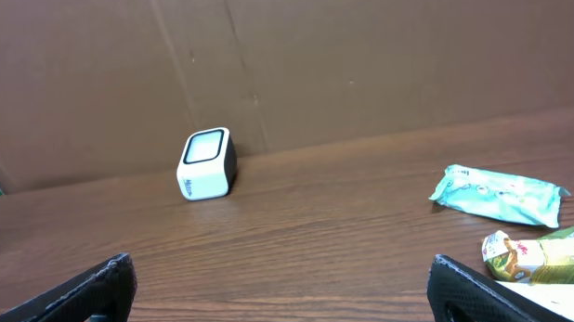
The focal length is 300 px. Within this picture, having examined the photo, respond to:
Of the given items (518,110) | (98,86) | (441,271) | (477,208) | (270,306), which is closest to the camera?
(441,271)

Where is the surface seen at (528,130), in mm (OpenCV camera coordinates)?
(387, -49, 486)

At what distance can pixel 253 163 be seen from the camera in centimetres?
62.2

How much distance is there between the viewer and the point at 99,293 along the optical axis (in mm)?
76

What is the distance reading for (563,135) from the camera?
450 millimetres

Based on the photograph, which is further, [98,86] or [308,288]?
[98,86]

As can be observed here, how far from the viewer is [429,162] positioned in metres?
0.47

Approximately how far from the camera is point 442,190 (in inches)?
14.39

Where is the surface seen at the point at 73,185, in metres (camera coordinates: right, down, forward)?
(-0.556, 0.063, 0.767)

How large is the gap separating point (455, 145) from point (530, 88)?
0.582ft

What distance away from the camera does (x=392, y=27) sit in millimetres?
512

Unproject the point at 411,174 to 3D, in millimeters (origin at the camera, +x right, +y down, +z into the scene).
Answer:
(187, 21, 453)

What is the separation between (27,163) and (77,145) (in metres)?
0.19

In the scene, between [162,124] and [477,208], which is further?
[162,124]

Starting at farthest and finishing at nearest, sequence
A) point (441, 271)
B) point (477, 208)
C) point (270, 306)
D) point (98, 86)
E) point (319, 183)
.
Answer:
point (98, 86)
point (319, 183)
point (477, 208)
point (270, 306)
point (441, 271)

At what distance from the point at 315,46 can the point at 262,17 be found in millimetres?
108

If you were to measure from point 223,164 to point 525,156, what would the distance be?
45.1 centimetres

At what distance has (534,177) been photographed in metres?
0.38

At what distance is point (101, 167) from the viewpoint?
0.74 meters

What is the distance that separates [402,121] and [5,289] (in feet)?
2.32

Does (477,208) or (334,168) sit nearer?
(477,208)

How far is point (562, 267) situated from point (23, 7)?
2.975ft

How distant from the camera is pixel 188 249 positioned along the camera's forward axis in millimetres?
419
